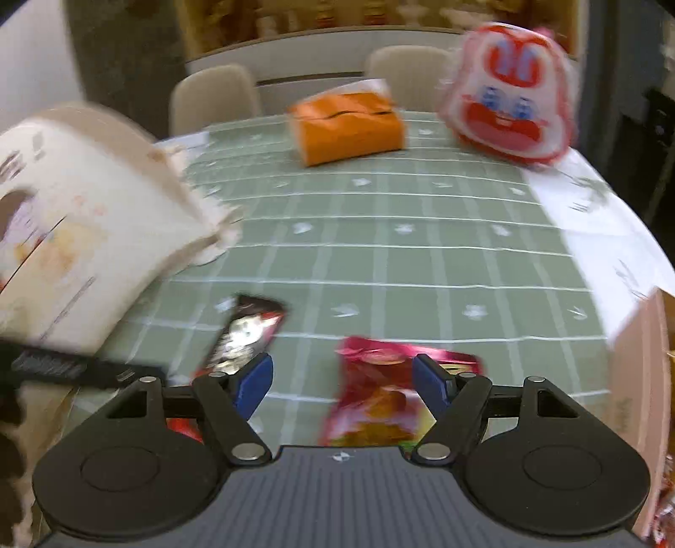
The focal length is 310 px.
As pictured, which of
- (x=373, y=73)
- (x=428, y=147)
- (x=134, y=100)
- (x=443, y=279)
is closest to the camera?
(x=443, y=279)

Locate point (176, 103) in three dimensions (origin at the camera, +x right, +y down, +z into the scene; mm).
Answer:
(-675, -748, 1010)

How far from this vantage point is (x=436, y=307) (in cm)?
23.1

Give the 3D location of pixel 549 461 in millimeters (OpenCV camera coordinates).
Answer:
(42, 35, 45)

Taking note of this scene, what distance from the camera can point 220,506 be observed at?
39 mm

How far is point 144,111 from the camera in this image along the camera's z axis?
48.58 inches

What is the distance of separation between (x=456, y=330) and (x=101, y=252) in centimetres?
30.0

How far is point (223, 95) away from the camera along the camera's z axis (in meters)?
1.02

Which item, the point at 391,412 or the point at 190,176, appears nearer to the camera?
the point at 391,412

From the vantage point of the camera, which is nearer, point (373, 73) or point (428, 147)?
point (428, 147)

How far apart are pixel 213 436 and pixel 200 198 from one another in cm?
38.5

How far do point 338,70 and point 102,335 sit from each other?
4.024ft

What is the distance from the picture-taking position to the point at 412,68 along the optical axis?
0.89 meters

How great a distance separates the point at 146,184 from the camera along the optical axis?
0.25 metres

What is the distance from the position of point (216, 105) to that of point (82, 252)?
111.1cm

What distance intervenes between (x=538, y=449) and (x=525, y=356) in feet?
0.56

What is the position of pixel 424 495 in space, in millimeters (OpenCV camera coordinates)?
(14, 36, 44)

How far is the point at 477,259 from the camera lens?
0.861 ft

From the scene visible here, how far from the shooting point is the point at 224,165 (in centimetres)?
45.0

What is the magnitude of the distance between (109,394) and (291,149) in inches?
16.40

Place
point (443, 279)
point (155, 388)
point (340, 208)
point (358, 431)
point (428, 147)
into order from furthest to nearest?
point (428, 147) → point (340, 208) → point (443, 279) → point (358, 431) → point (155, 388)

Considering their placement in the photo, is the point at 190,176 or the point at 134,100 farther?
the point at 134,100

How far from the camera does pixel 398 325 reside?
0.22 m
